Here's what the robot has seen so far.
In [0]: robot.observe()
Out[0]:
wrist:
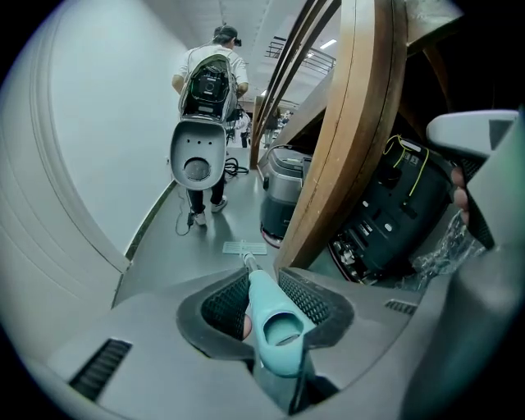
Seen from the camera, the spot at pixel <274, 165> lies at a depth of 0.872 m.
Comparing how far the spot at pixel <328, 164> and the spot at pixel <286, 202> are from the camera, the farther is the spot at pixel <286, 202>.
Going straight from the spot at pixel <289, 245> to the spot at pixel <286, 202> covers 0.321 m.
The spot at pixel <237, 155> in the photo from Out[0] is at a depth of 3.232 m.
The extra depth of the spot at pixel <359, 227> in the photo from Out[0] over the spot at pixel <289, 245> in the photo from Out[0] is 0.185 m.
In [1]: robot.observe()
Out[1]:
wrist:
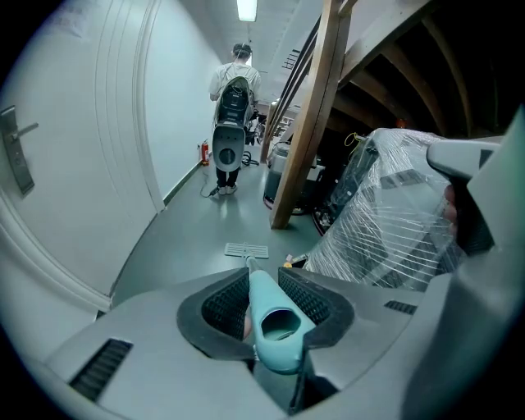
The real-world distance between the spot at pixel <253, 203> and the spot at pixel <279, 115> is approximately 1.542 m.
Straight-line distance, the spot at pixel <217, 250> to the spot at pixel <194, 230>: 0.369 m.
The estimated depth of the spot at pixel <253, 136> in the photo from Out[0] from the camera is 2.232 m.
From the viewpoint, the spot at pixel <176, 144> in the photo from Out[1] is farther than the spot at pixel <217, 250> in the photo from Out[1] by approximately 0.316 m.
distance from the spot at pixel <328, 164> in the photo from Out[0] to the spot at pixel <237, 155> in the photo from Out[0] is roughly 3.274 m
